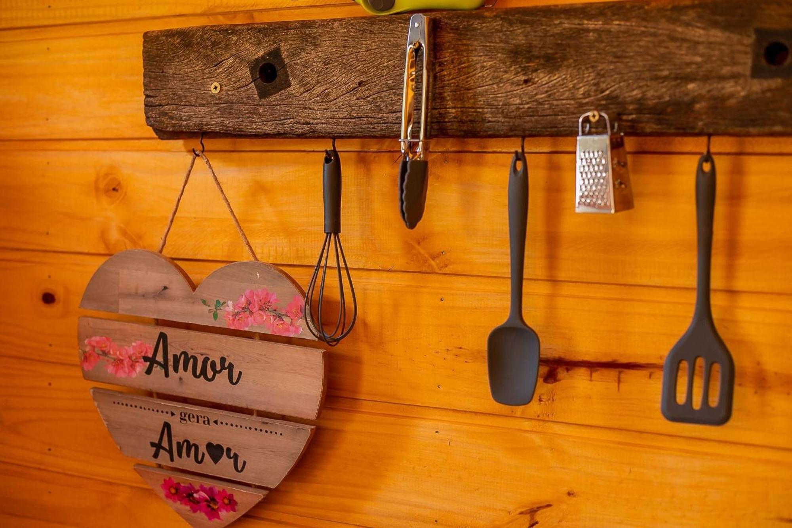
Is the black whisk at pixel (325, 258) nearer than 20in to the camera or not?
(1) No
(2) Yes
(1) No
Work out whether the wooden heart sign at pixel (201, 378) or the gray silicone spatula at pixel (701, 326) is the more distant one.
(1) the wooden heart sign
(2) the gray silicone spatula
(1) the wooden heart sign
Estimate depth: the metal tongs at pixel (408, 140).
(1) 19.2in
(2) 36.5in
(2) 36.5in
